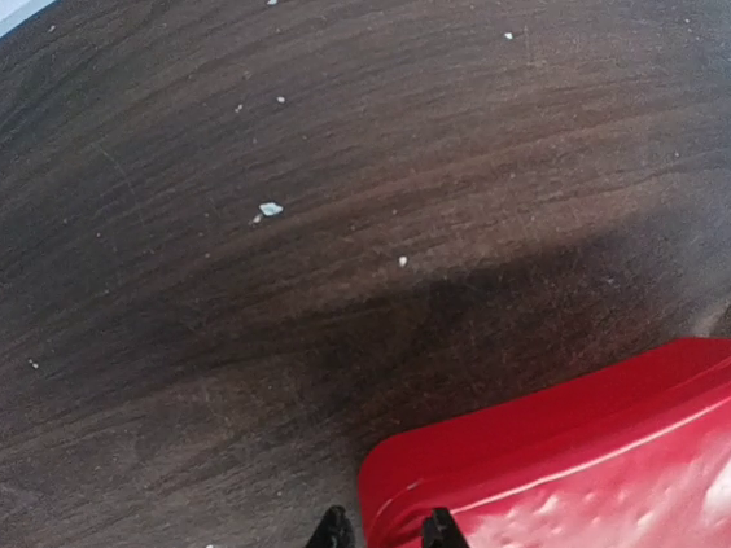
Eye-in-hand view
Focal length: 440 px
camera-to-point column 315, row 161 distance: 6.7 inches
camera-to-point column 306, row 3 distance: 7.0 inches
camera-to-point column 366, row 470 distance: 5.8 inches
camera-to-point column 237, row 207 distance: 6.5 inches
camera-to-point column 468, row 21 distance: 7.1 inches
